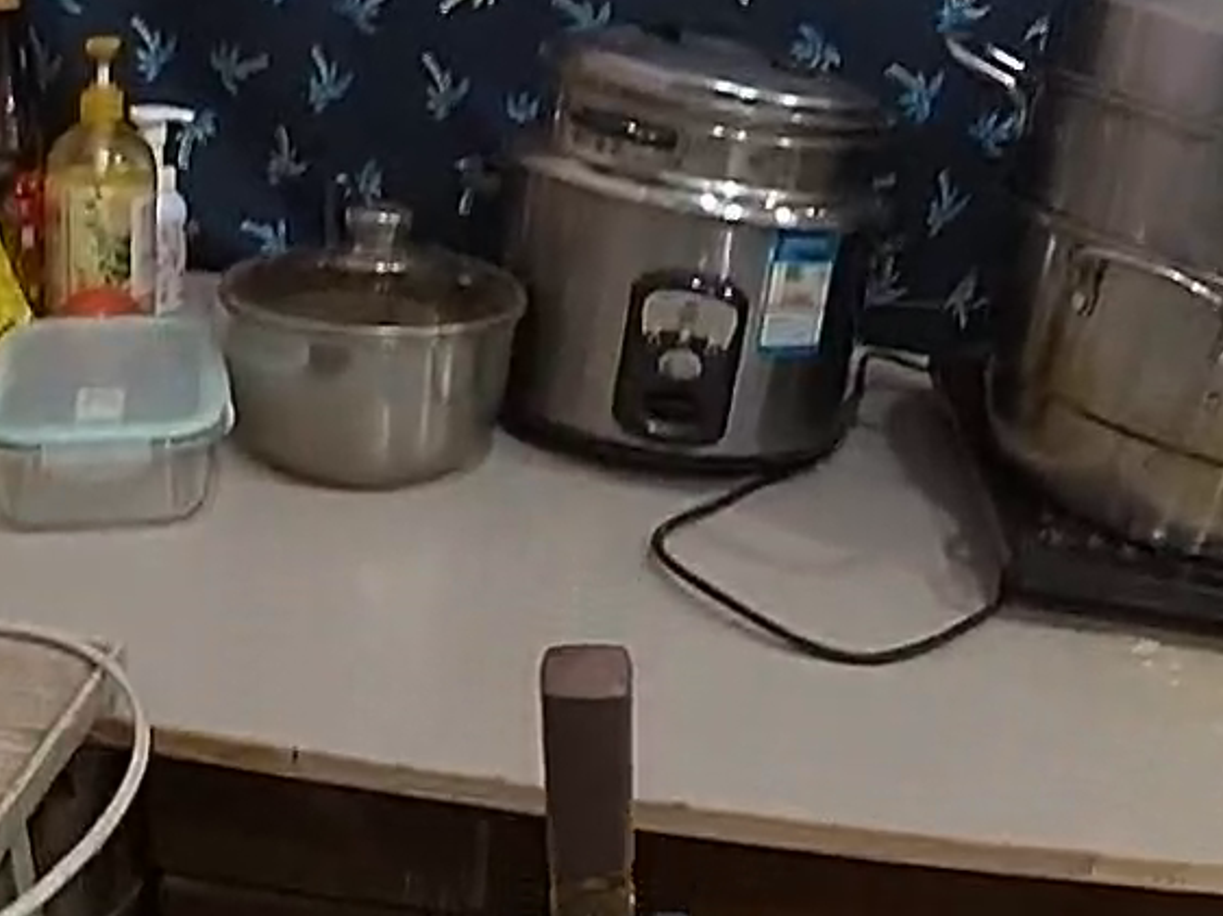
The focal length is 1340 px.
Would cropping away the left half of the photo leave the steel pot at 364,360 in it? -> no
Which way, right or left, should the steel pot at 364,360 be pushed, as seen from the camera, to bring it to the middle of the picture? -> right
